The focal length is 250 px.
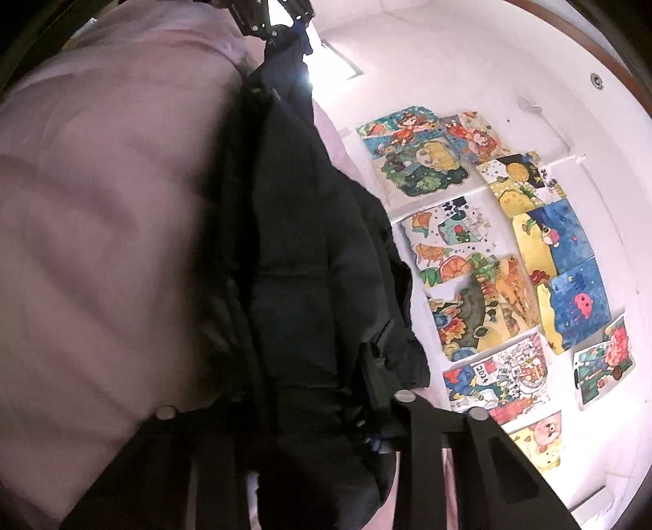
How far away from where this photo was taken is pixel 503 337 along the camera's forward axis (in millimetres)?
656

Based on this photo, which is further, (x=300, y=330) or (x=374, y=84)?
(x=374, y=84)

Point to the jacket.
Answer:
(301, 252)

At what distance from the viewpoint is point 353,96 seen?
3.572 feet

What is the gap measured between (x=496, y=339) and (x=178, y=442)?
2.877 ft

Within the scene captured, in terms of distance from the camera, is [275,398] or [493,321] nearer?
[275,398]

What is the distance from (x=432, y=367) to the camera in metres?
0.74

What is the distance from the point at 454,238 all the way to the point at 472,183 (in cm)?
25.1

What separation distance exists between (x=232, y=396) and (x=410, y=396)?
61mm

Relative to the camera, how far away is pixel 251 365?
0.271ft

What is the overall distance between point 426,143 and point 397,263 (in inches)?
27.17

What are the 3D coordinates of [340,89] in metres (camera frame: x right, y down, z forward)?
(0.100, -1.124, 1.140)

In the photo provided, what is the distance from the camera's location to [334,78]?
117.8 centimetres

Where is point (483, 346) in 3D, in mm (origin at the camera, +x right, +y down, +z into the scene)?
(526, 208, 679)

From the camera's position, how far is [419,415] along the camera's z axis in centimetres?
6.6

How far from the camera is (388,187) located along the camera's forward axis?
90.8cm

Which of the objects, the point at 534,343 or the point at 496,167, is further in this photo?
the point at 496,167

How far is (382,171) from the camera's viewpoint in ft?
3.05
